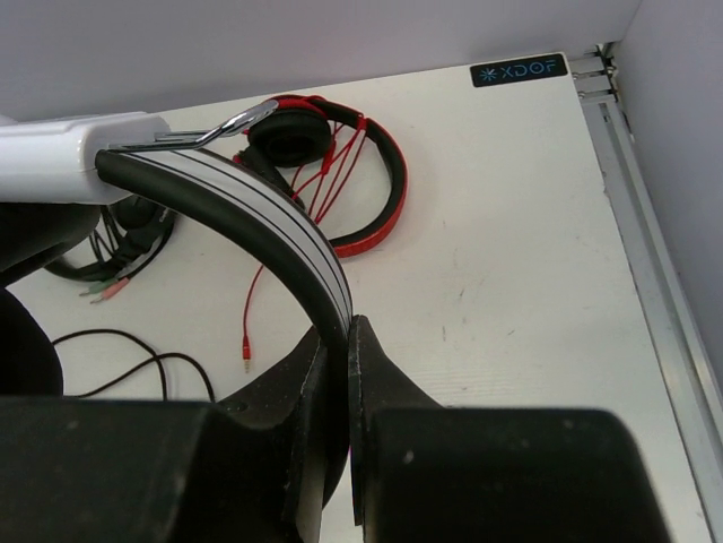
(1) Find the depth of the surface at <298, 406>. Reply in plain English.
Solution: The camera is separated from the surface at <298, 406> by 7.5 centimetres.
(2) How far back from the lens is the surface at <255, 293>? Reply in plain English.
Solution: From the lens, the surface at <255, 293> is about 47.5 centimetres away.
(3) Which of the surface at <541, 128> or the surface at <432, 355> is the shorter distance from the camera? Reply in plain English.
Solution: Measured from the camera, the closer of the surface at <541, 128> and the surface at <432, 355> is the surface at <432, 355>.
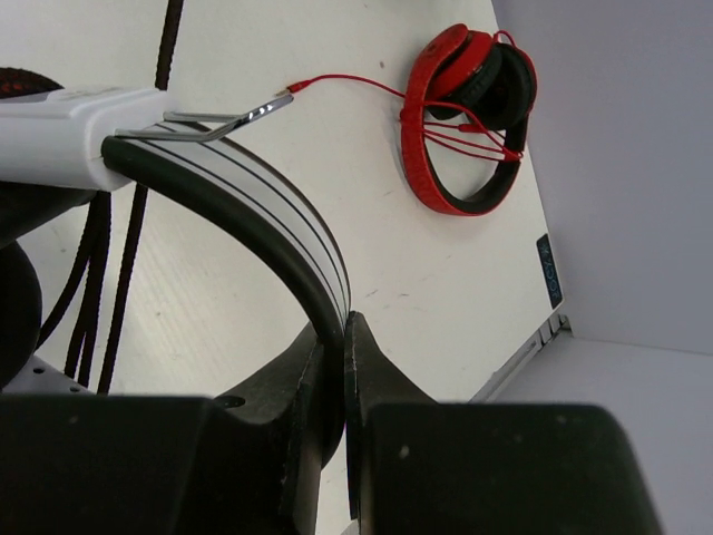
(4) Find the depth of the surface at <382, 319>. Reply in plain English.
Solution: The camera is separated from the surface at <382, 319> by 44.1 centimetres.
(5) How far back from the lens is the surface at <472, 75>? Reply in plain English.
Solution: From the lens, the surface at <472, 75> is about 39.9 centimetres away.
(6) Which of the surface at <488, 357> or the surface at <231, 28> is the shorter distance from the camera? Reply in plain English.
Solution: Measured from the camera, the closer of the surface at <488, 357> and the surface at <231, 28> is the surface at <231, 28>.
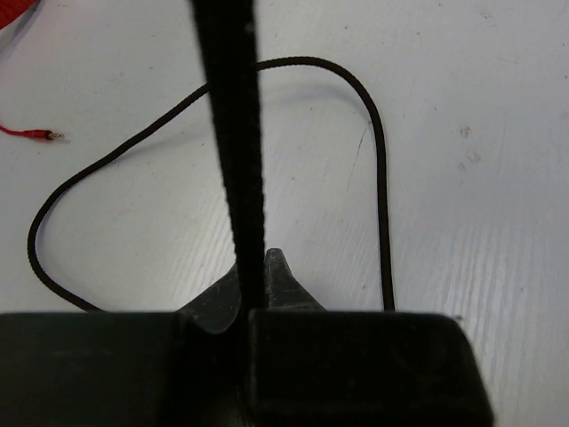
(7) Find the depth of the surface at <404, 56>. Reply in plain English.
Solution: The camera is separated from the surface at <404, 56> by 20.1 centimetres.
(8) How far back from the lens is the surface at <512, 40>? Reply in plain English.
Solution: From the lens, the surface at <512, 40> is about 18.9 centimetres away.
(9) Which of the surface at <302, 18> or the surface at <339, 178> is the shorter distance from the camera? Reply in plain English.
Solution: Measured from the camera, the closer of the surface at <302, 18> and the surface at <339, 178> is the surface at <339, 178>.
